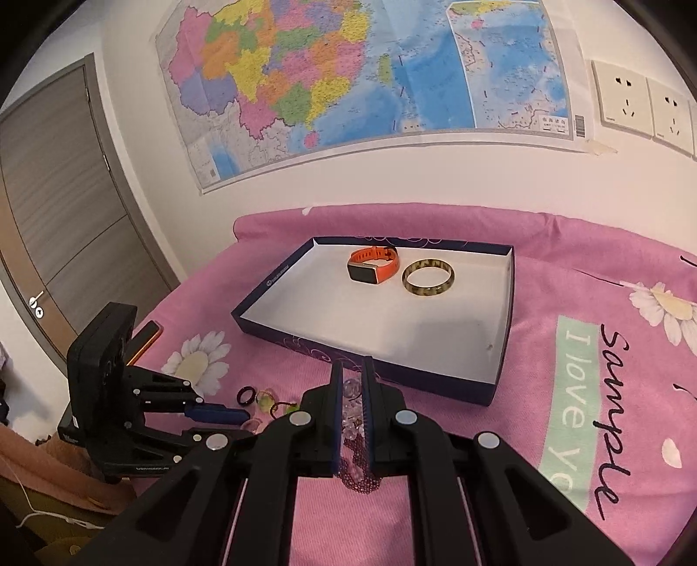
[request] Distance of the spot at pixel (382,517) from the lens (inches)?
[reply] I'd say 5.2 inches.
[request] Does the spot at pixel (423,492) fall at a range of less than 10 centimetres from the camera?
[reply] yes
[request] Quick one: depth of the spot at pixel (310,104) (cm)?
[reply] Approximately 35.8 centimetres.
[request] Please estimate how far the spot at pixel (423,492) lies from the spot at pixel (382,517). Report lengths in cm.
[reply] About 13.1 centimetres.
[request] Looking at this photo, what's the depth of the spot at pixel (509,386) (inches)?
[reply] It's roughly 7.0 inches from the lens.
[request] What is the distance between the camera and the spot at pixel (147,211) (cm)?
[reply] It's roughly 108.6 centimetres from the lens.
